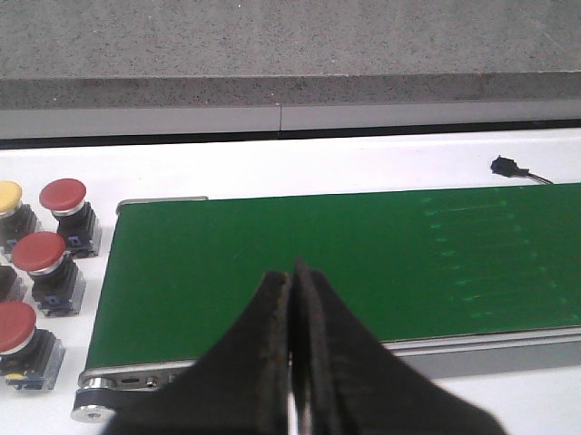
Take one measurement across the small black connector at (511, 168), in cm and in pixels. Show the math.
True size ≈ 6.5 cm
Edge pixels: (492, 163), (545, 178)
Size in the image = √((545 − 492)² + (178 − 163)²) = 55 px
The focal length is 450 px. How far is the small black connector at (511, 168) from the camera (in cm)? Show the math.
Distance = focal length × true size ÷ size in the image = 450 × 6.5 ÷ 55 = 53.2 cm
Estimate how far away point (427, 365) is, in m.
0.380
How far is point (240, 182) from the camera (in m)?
0.525
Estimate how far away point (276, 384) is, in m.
0.063
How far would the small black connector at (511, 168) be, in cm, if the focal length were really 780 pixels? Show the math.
Distance = focal length × true size ÷ size in the image = 780 × 6.5 ÷ 55 = 92.2 cm
